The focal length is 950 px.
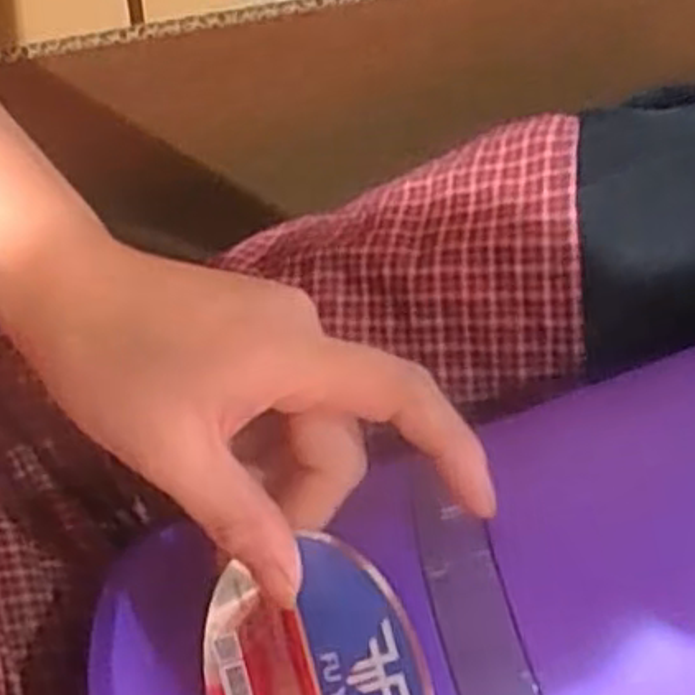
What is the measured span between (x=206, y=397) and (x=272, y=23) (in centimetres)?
17.1

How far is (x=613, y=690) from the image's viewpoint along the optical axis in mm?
262

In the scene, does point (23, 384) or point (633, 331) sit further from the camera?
point (23, 384)

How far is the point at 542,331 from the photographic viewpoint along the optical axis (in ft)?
1.141

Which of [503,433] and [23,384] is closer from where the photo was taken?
[503,433]

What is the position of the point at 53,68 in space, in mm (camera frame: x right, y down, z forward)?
(-114, -108, 371)

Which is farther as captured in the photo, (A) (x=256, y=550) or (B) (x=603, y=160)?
(B) (x=603, y=160)

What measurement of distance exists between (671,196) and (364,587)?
0.562ft

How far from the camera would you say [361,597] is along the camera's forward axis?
0.281 meters

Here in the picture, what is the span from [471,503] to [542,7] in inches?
8.91

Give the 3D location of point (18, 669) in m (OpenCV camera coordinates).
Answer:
(-0.118, 0.116, 0.343)

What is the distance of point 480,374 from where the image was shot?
0.357 meters

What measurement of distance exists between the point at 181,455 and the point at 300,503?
42 mm

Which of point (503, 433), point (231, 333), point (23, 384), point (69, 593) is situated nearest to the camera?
point (231, 333)

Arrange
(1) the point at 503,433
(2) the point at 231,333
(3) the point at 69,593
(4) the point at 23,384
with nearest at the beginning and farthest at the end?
(2) the point at 231,333, (1) the point at 503,433, (3) the point at 69,593, (4) the point at 23,384

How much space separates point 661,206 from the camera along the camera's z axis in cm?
33.1

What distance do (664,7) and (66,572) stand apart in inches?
13.65

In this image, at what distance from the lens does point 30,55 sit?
0.363m

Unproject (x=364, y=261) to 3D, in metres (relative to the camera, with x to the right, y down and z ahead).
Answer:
(0.007, -0.033, 0.365)

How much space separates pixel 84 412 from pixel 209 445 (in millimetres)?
39

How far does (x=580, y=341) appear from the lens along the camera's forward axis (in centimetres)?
34.6

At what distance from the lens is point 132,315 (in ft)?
0.880

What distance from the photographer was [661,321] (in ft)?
1.110
